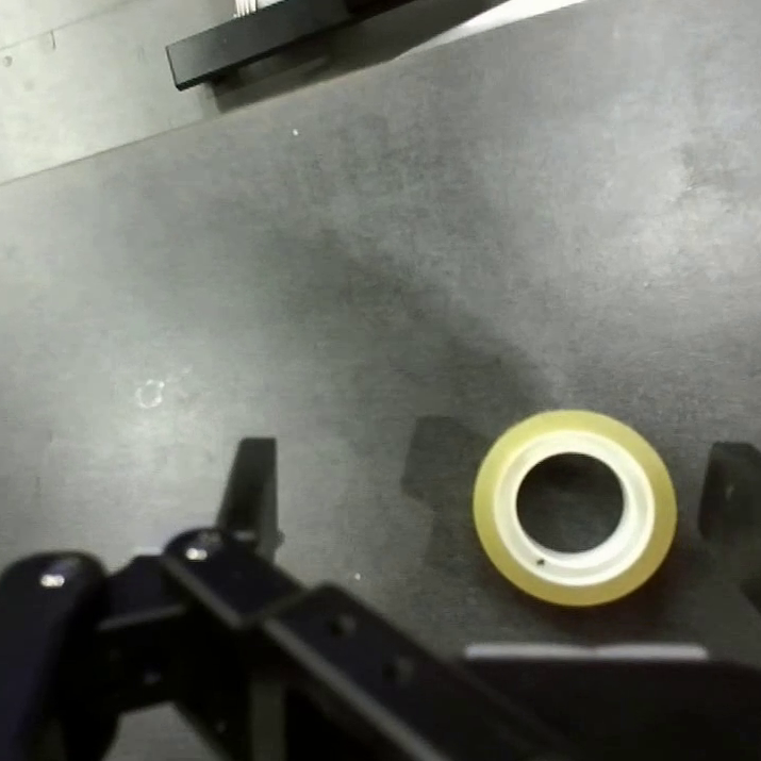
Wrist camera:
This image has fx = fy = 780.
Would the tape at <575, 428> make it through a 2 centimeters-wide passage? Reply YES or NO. NO.
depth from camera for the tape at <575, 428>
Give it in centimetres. About 18.6 centimeters.
